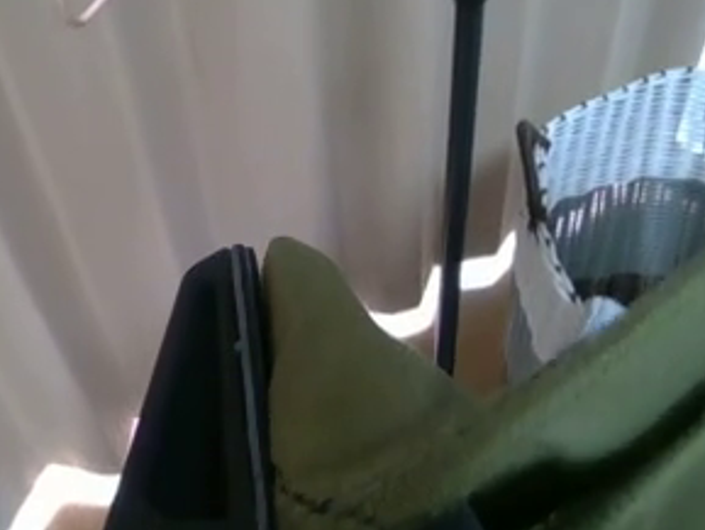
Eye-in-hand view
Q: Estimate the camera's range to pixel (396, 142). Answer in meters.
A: 1.120 m
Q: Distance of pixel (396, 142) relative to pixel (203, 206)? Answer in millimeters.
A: 286 mm
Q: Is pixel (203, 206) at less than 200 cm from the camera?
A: yes
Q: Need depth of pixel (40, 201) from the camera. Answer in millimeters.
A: 846 mm
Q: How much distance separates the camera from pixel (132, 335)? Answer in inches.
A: 40.8 in
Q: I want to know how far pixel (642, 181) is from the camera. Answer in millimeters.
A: 1190 mm
